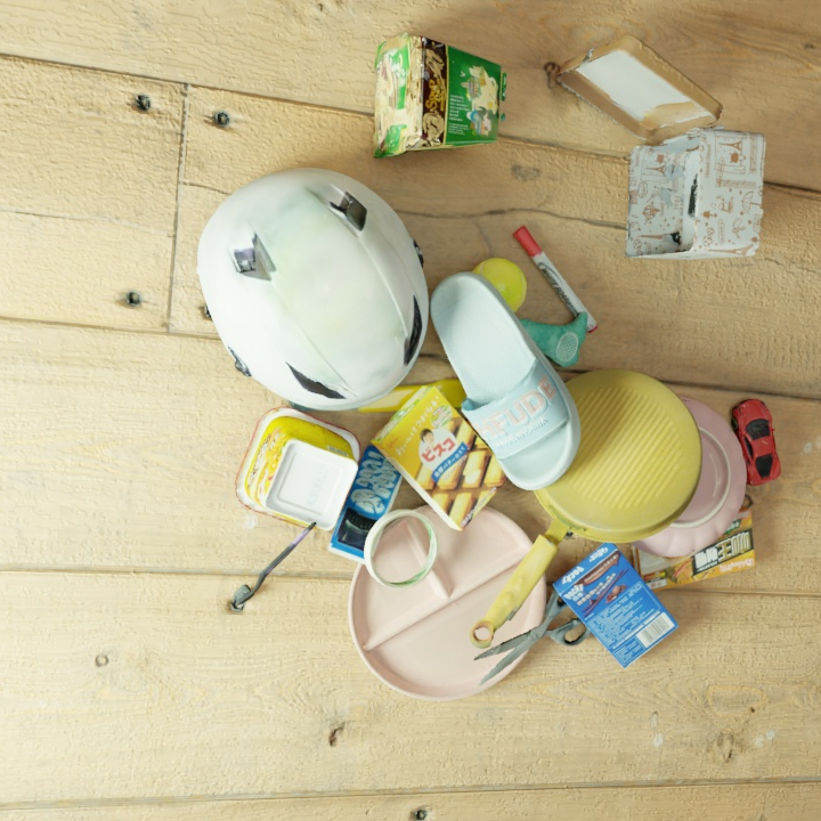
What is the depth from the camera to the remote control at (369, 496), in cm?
113.4
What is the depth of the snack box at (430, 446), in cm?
112.9
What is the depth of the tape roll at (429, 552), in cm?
112.6
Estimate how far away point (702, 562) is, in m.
1.25
